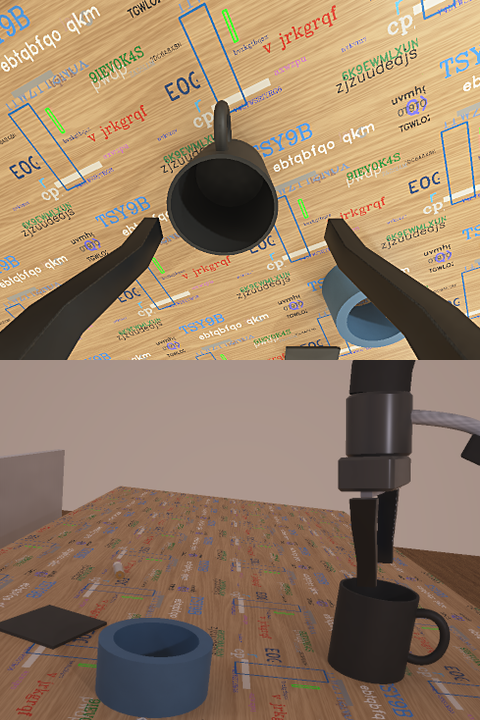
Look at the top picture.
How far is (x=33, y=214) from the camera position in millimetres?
260

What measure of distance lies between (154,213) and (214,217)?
8.8 cm

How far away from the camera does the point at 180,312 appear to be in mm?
307

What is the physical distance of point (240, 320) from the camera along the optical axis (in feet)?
1.019

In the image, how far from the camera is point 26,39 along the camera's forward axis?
7.89 inches

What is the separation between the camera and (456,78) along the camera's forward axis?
0.203 meters

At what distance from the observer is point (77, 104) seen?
0.218m

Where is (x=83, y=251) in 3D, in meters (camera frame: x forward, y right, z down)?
(0.276, -0.207, 0.095)

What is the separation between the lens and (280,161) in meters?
0.233

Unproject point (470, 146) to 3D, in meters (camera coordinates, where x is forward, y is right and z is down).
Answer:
(0.224, 0.256, -0.037)

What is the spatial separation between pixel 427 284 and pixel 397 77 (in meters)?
0.283

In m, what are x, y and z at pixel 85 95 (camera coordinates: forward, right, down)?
(0.215, -0.159, -0.087)

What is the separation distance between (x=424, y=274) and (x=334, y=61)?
305mm

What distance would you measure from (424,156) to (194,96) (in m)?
0.263

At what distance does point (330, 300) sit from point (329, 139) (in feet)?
0.665

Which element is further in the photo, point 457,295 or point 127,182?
point 457,295

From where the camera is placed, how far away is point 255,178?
236mm

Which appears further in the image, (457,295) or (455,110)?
(457,295)

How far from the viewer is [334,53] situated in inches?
7.82

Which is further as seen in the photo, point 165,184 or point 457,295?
point 457,295

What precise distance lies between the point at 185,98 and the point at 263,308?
0.302m
